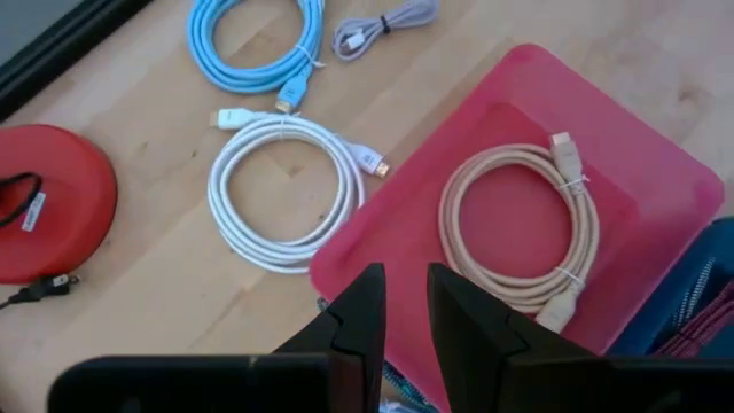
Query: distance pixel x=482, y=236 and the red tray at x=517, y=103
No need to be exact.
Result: approximately 13 cm
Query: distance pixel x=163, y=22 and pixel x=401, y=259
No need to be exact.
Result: approximately 35 cm
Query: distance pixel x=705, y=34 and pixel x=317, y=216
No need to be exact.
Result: approximately 42 cm
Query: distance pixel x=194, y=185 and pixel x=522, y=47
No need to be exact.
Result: approximately 31 cm
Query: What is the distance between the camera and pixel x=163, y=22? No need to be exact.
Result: approximately 38 cm
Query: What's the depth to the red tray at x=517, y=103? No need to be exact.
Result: approximately 35 cm
